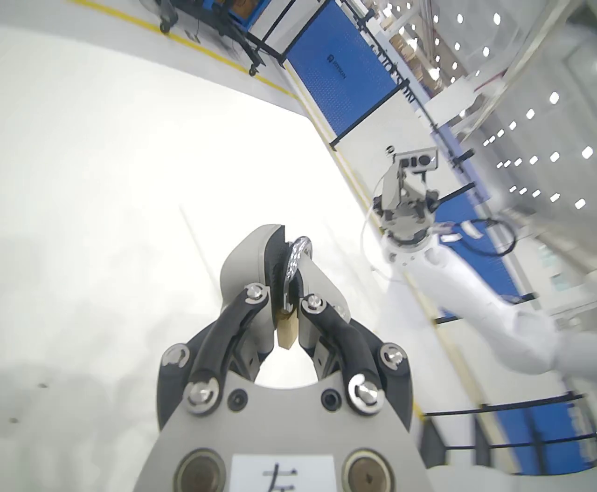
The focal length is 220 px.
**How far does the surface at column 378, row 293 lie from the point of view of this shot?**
Estimated at 1.9 feet.

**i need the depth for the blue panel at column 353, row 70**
Close to 8.8 feet.

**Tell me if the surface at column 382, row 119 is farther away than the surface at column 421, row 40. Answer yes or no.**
No

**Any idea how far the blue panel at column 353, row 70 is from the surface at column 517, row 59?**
Roughly 13.3 feet.

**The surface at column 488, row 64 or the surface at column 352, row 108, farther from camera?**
Farther: the surface at column 488, row 64

